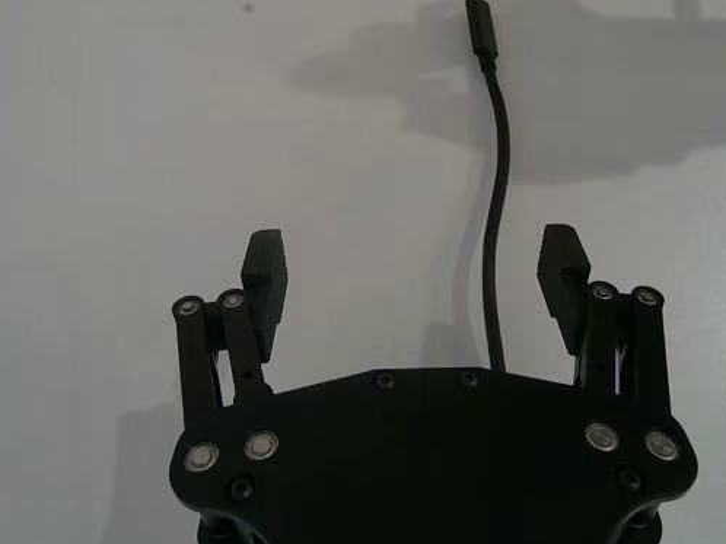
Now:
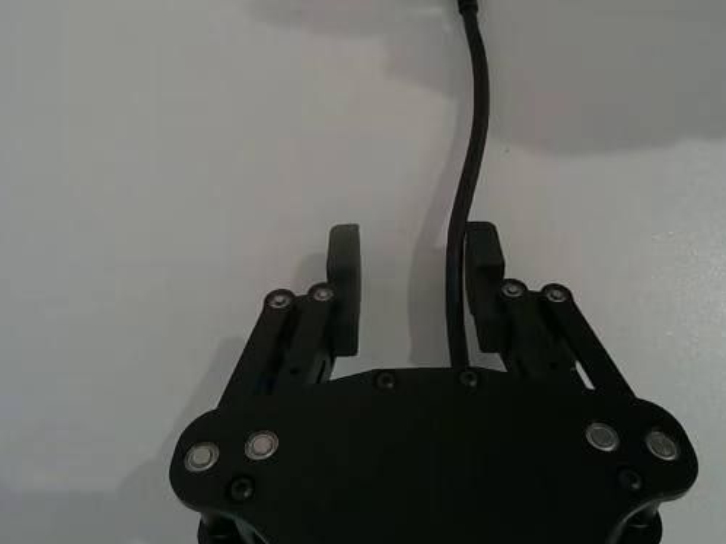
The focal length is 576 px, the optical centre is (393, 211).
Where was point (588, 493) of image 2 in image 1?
on the gripper
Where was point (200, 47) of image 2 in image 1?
[258, 115]
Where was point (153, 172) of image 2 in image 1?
[230, 217]
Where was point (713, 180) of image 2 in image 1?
[675, 196]
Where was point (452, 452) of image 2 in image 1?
on the gripper
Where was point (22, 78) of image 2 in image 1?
[117, 147]
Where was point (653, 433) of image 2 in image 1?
on the gripper
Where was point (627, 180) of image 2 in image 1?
[607, 200]
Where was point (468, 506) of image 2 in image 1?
on the gripper
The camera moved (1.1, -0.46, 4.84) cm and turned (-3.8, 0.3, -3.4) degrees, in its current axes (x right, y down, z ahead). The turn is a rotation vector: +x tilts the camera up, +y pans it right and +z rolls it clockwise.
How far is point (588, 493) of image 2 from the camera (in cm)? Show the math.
Match in image 1: it moves with the camera, so can't triangulate
Depth ≈ 9.2 cm
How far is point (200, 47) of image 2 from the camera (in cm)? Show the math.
Match in image 1: (258, 115)
Lens distortion: small
Without the rotation = (258, 115) rotated by (3.8, -0.3, 3.4) degrees = (260, 67)
Parallax in x = 260 − 200 = 60 px
Pixels from centre = 260 − 393 = -133 px
Depth = (focal length × move right − pixels from centre × move ahead) ÷ parallax = (576 × 1.1 − (-133) × 4.84) ÷ 60 = (633.6 − (-643.72)) ÷ 60 = 1277.32 ÷ 60 = 21.3 cm
